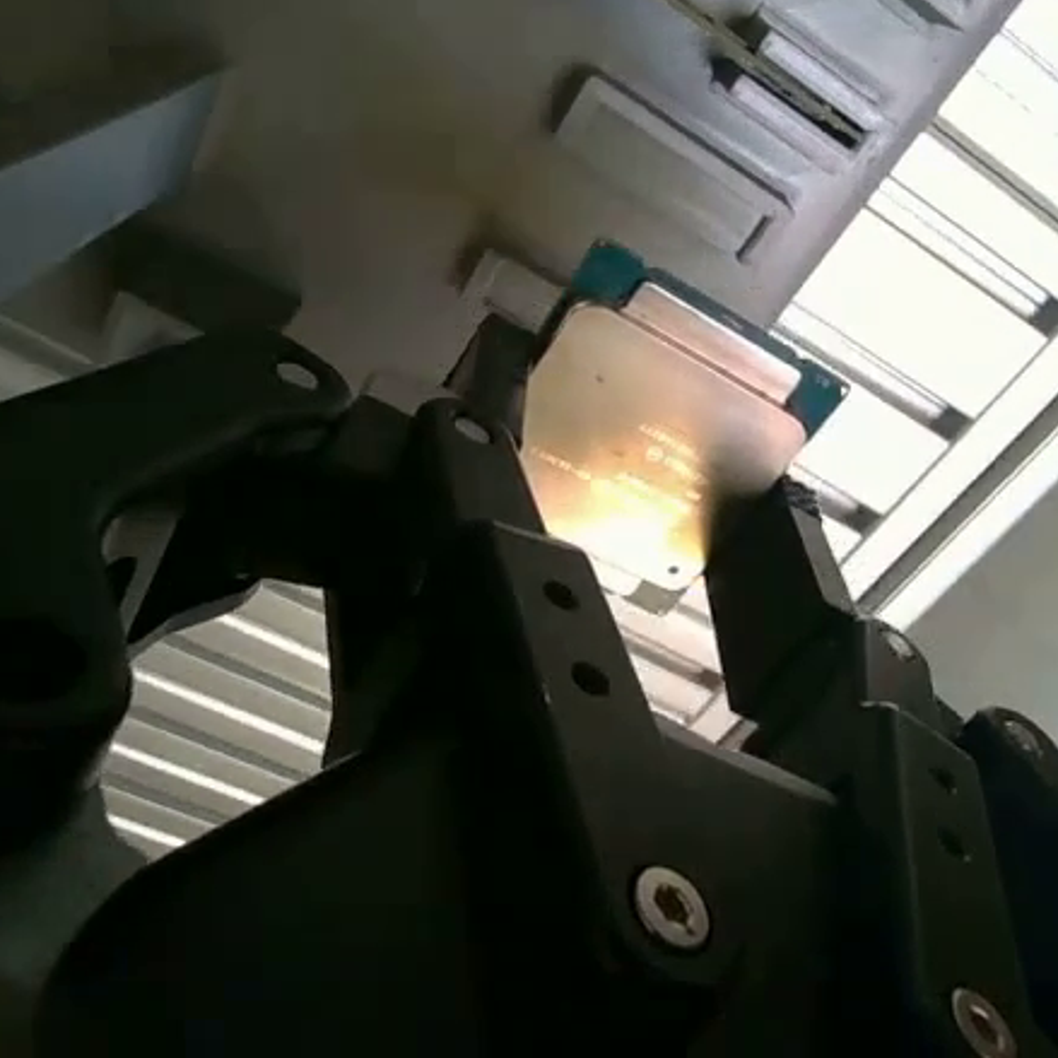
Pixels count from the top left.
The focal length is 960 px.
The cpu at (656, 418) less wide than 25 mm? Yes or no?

No.

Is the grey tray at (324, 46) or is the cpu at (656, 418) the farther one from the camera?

The grey tray.

